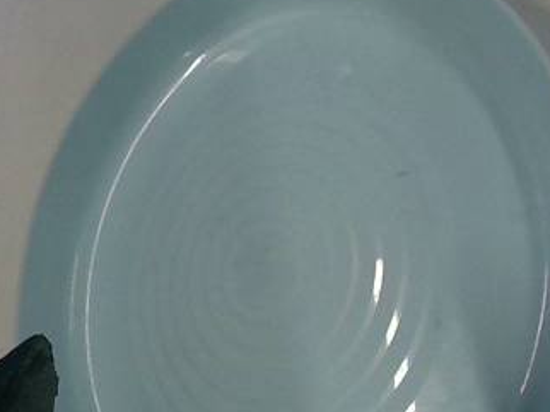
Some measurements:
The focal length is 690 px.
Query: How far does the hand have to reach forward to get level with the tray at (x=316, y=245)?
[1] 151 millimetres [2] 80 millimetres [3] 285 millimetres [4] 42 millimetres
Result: [2]
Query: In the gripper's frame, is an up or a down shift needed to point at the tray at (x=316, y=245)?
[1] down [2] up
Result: [1]
